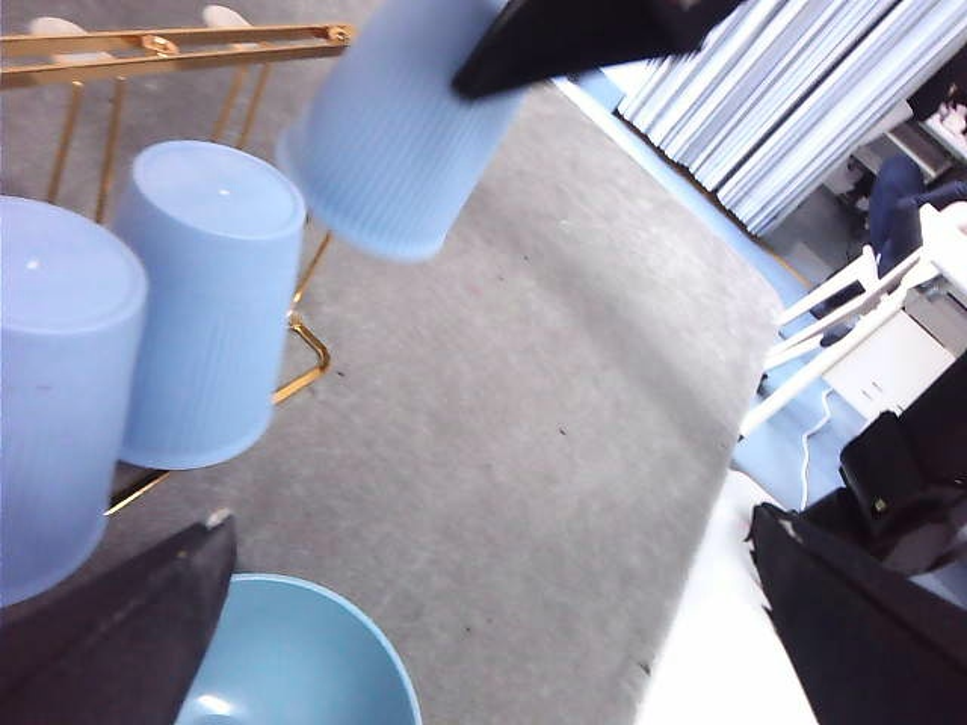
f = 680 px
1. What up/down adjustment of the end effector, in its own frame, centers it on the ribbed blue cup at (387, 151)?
5.9 cm up.
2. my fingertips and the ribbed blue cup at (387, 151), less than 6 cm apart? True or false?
False.
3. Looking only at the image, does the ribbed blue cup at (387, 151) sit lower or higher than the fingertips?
Higher.
